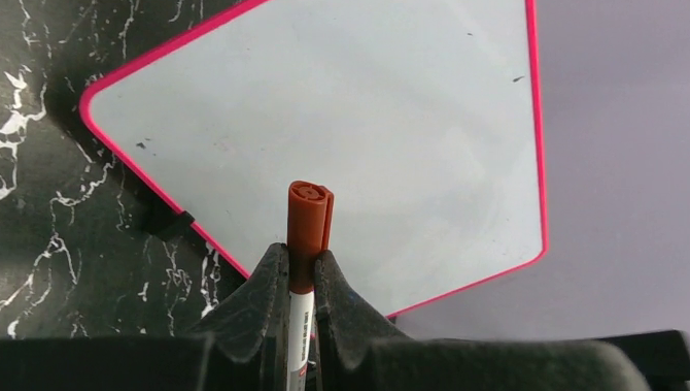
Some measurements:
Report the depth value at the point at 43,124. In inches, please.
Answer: The point at 43,124 sits about 10.9 inches away.
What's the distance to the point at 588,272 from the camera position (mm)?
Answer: It's 776 millimetres away.
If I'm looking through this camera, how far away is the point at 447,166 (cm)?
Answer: Roughly 38.8 centimetres.
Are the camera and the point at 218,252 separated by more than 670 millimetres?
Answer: no
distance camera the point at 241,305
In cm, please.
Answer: About 9.0 centimetres from the camera.
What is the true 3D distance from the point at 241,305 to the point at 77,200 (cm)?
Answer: It's about 27.3 centimetres.
